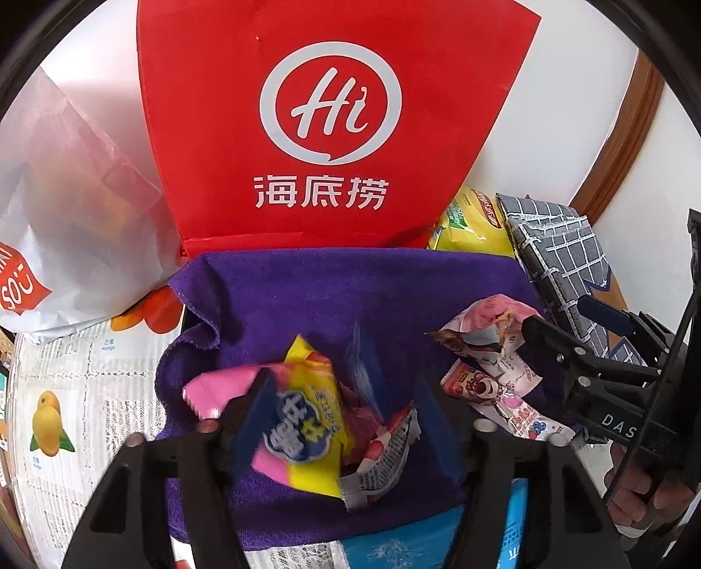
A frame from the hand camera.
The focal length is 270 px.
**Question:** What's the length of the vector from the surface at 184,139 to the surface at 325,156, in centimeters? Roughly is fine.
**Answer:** 9cm

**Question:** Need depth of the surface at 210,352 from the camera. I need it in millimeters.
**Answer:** 175mm

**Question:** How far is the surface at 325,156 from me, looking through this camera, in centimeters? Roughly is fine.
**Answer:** 15cm

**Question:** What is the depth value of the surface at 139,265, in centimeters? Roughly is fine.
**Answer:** 18cm

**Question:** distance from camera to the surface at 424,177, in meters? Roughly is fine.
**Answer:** 0.18m

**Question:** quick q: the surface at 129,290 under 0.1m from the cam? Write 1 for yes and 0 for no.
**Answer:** 0

